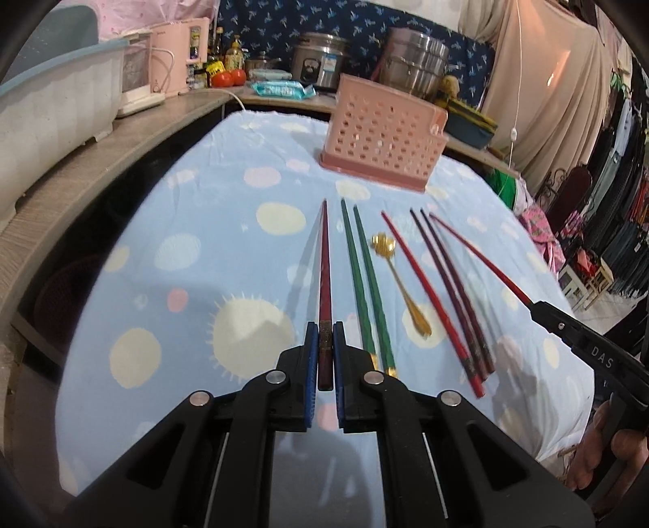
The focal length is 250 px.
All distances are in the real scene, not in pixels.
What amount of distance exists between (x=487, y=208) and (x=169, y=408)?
574mm

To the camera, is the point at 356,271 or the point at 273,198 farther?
the point at 273,198

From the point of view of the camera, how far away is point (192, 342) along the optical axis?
153mm

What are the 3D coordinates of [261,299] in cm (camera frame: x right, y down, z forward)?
(-5.0, 2.8, 18.9)

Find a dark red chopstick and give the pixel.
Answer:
[324,264]

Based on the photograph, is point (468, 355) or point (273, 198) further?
point (273, 198)

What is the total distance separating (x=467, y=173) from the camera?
56.6cm

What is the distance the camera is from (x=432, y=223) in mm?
321

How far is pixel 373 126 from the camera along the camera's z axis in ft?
1.019

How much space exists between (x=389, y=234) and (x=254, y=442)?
0.868 feet

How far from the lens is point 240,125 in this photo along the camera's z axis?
1.400 ft

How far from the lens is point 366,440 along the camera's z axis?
0.436ft

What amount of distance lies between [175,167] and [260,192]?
0.149 m

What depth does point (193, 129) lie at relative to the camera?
0.420 meters

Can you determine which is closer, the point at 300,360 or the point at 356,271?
the point at 300,360

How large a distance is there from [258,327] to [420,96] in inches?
40.09

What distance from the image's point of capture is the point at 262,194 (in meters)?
0.282

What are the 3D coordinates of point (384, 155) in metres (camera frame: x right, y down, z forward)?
(0.089, -0.162, 0.343)
